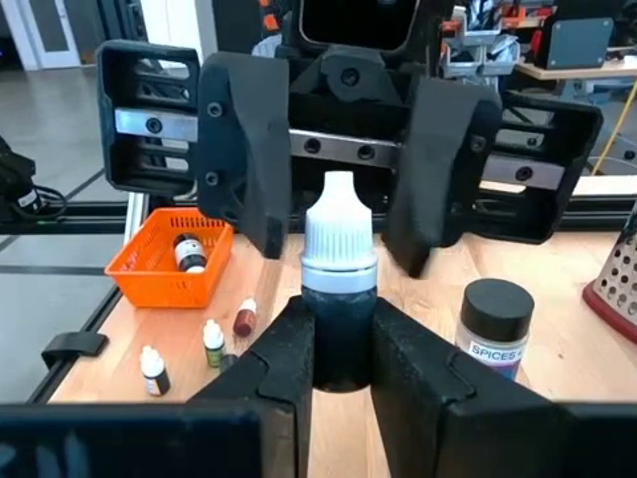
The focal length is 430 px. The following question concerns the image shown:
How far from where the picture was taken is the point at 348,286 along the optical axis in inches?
3.70

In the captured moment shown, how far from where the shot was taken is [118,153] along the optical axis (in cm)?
17.1

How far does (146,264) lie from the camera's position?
0.51 meters

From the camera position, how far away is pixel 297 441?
0.202 feet

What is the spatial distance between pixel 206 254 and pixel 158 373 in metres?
0.22

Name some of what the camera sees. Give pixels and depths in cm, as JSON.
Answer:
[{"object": "small dark white-capped dropper bottle", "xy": [340, 287], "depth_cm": 9.4}]

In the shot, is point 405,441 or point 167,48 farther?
point 167,48

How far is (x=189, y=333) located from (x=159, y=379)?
79mm

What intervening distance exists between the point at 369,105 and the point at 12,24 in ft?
22.34

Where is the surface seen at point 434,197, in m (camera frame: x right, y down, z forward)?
(0.030, -0.011, 0.115)

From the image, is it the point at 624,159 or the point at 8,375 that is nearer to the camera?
the point at 8,375

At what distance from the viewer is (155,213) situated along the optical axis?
549 mm

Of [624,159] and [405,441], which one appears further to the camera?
[624,159]

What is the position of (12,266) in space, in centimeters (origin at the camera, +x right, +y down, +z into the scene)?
(-161.6, 14.4, 216.2)

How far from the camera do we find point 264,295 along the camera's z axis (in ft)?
1.61

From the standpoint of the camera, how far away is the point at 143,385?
14.99 inches

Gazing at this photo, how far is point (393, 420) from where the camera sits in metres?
0.08
